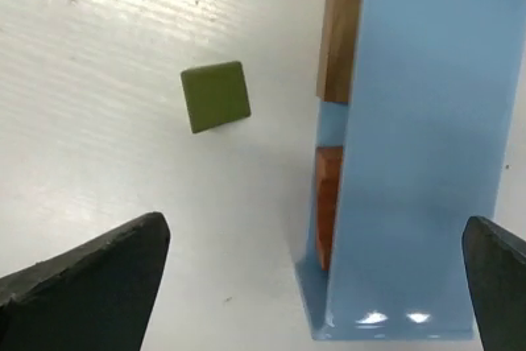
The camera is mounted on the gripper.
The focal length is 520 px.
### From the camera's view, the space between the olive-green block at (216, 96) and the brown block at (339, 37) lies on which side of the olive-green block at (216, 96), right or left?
Right

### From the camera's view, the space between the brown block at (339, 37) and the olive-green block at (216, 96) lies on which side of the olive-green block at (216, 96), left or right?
Right

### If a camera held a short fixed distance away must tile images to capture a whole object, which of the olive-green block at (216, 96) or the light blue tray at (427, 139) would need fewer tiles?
The olive-green block

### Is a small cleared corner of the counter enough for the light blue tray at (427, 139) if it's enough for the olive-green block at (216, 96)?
No

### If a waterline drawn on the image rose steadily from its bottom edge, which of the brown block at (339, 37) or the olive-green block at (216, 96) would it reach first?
The olive-green block

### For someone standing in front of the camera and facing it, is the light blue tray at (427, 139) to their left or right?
Left

